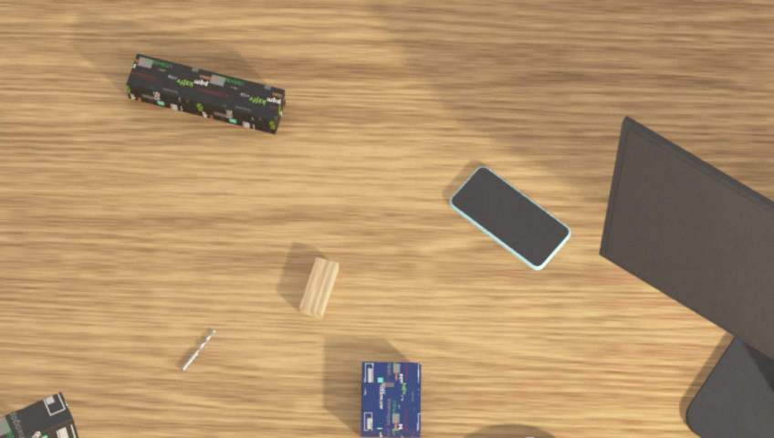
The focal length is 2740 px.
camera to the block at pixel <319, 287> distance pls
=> 3.3 metres
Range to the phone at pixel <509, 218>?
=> 3.4 metres
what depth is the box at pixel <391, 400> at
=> 3.2 metres
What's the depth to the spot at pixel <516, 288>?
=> 3.3 metres
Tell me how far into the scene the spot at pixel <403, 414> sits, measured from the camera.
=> 3.2 metres
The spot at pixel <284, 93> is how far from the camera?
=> 3.4 metres
